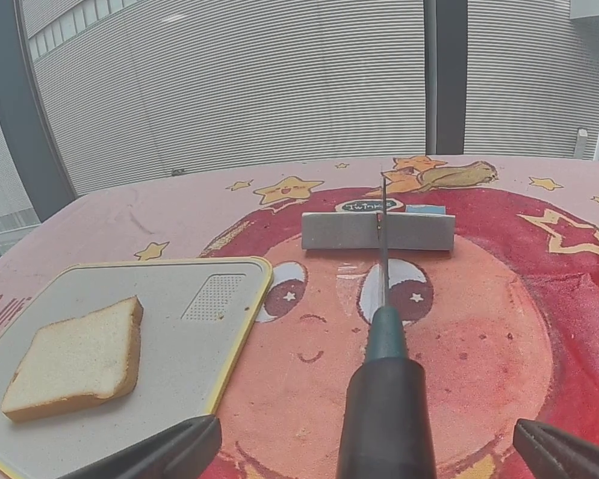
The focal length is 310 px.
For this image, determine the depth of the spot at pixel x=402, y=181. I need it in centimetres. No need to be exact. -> 33 cm.
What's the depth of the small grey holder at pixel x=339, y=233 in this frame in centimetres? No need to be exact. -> 23 cm.
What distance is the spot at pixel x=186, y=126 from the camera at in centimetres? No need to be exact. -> 94 cm.
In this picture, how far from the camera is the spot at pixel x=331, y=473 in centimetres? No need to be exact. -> 10 cm.
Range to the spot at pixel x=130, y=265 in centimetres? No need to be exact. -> 27 cm.
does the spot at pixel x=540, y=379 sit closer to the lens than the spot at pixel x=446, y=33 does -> Yes.
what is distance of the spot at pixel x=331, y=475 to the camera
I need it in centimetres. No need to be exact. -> 10 cm.
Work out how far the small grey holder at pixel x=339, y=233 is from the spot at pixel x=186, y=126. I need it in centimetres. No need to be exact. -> 88 cm.
